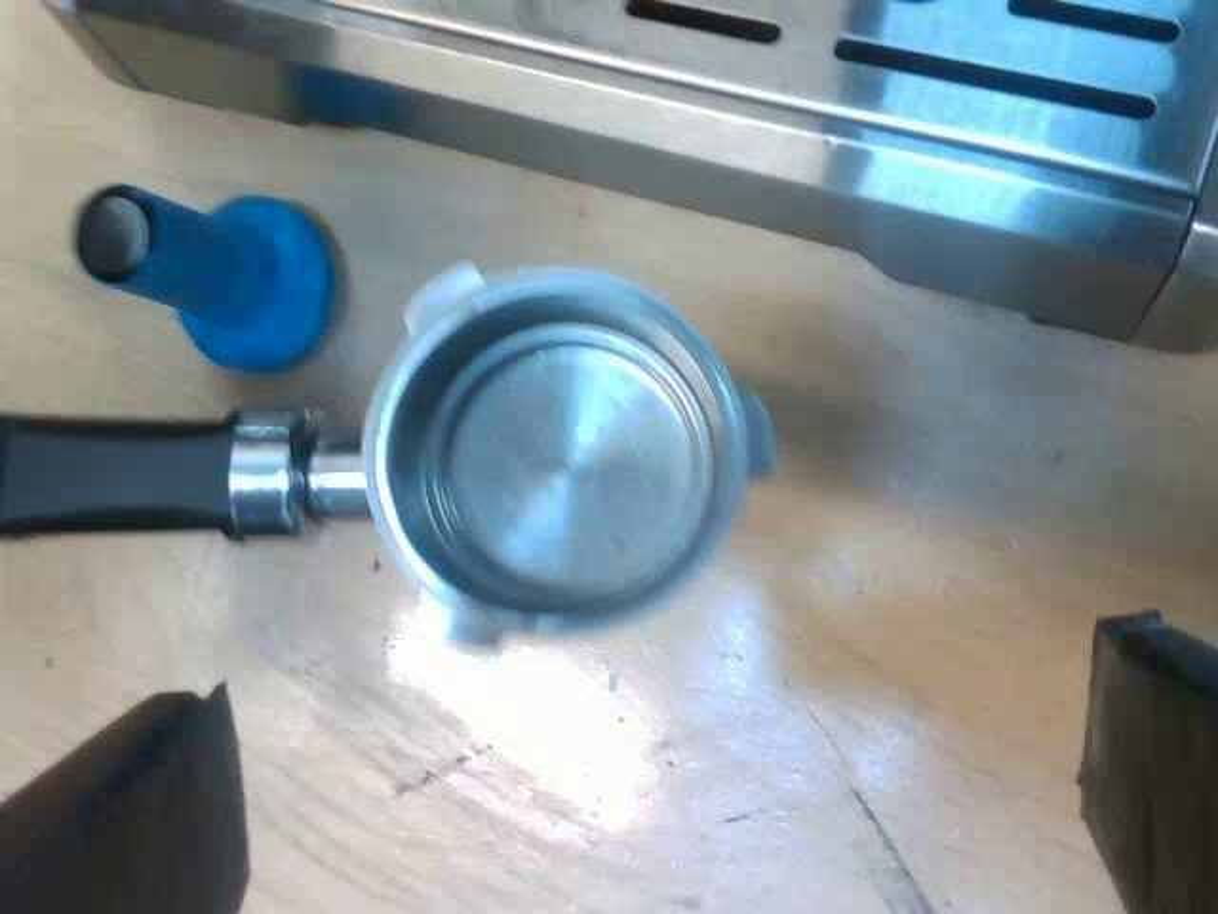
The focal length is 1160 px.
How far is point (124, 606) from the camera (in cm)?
36.1
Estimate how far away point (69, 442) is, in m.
0.244
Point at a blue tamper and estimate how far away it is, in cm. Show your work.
Pixel: (238, 278)
Opposite edges: (87, 270), (339, 291)
Size in the image = √((339 - 87)² + (291 - 270)²) = 253 px
Physical size ≈ 7.1 cm
Depth = focal length · physical size / size in the image = 1160 · 7.1 / 253 = 32.6 cm
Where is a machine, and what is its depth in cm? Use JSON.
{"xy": [800, 136], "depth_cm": 25.3}
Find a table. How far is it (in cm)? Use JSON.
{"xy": [914, 572], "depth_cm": 29.9}
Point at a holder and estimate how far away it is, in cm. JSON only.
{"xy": [552, 448], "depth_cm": 21.6}
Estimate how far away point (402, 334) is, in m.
0.339
